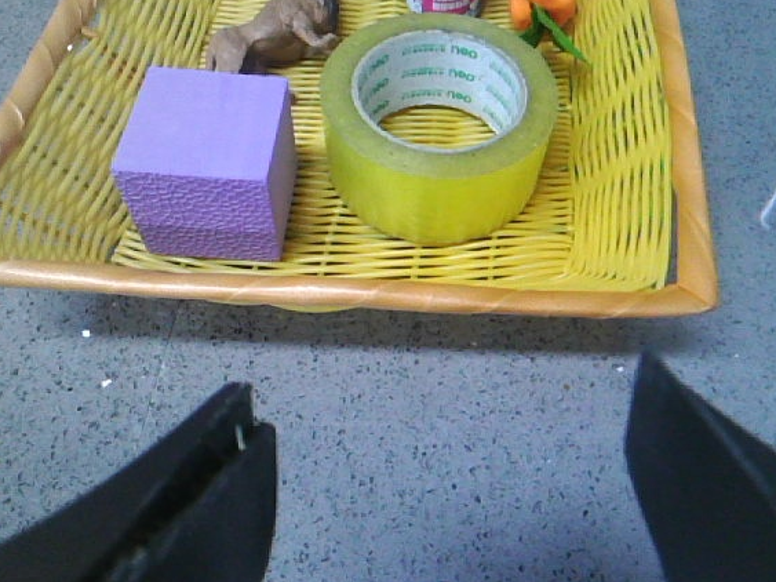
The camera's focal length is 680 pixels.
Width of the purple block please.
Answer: 3.1in
